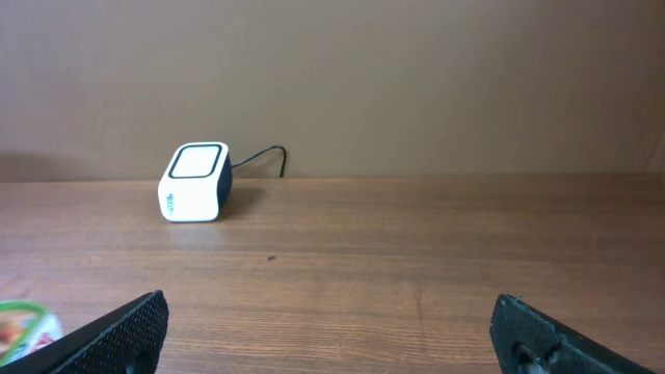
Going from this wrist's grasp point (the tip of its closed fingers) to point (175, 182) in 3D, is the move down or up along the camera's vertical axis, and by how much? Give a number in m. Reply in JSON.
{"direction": "up", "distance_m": 0.040}

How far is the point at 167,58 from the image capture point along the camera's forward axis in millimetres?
568

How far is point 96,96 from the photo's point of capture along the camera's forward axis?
0.606 m

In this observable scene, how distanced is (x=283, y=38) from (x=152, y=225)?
0.355 m

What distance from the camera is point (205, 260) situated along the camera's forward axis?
423mm

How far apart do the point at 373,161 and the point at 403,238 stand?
0.690 feet

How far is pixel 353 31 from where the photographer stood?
0.528 m

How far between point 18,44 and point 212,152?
1.301ft

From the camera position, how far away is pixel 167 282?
0.387 metres

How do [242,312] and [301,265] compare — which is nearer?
[242,312]

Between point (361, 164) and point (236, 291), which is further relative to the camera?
point (361, 164)

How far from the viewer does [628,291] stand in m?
0.343

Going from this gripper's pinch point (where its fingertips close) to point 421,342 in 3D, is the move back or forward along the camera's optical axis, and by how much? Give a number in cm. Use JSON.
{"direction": "forward", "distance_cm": 20.5}

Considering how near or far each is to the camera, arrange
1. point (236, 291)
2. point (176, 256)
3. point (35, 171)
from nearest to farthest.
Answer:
point (236, 291)
point (176, 256)
point (35, 171)

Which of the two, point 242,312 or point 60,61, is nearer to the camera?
point 242,312

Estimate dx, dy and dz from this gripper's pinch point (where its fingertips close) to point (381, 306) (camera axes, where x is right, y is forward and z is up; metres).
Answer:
(0.053, 0.245, -0.088)

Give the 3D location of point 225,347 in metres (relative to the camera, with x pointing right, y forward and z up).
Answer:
(-0.094, 0.304, -0.147)

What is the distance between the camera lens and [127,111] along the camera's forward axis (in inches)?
24.25

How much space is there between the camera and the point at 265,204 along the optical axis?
550 millimetres

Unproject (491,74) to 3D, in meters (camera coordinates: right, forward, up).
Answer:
(0.262, 0.540, 0.180)

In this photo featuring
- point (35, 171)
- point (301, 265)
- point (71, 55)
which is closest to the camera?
point (301, 265)

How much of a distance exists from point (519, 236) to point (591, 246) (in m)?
0.080

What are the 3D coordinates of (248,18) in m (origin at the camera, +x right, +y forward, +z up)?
(-0.128, 0.531, 0.265)

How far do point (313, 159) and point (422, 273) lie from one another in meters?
0.320

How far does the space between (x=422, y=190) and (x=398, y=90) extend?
0.563ft

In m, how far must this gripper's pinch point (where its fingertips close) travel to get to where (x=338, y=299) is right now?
0.270

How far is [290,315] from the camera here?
1.099 ft
